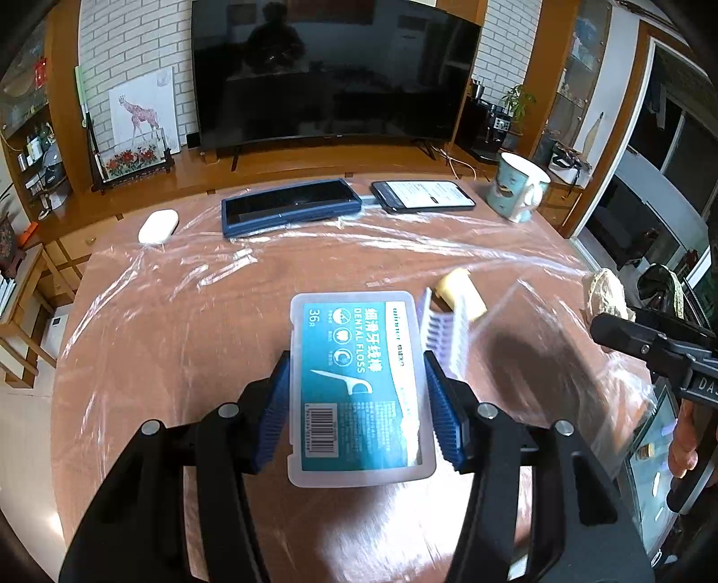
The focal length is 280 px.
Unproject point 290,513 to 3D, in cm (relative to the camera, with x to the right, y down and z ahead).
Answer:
(-4.0, 13.6, 12.5)

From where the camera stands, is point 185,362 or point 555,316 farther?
point 555,316

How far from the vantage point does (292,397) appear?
0.092 meters

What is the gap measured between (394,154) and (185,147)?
1138 millimetres

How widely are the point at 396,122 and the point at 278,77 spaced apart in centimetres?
59.0

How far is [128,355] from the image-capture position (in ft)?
0.557

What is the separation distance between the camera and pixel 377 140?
50.56 inches

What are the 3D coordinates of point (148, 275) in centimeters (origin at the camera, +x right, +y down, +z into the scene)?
(-21.2, -1.7, 22.2)

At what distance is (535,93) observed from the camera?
125.2 cm

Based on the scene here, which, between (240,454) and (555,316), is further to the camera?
(555,316)

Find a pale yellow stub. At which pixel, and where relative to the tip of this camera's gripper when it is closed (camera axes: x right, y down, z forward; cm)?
(462,294), offset (8.4, -3.3, 7.6)

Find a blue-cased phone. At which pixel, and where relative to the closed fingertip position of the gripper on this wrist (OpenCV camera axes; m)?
(290, 211), offset (-0.070, -0.121, 0.147)

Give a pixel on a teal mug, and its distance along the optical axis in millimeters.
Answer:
(521,189), 320 millimeters

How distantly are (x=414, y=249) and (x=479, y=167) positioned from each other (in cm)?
130.9

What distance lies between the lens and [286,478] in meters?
0.140

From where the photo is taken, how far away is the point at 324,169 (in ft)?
3.415

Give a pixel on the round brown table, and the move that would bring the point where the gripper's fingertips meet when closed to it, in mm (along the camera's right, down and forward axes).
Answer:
(180,314), offset (-153, -16, 73)

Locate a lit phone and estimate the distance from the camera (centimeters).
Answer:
(424, 196), 34.7 centimeters

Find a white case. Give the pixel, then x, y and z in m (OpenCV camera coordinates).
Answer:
[157,227], at (-0.228, -0.075, 0.250)

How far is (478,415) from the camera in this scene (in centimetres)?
7.0

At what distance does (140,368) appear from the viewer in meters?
0.166

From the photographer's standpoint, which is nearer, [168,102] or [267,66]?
[267,66]

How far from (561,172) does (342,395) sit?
2.314m
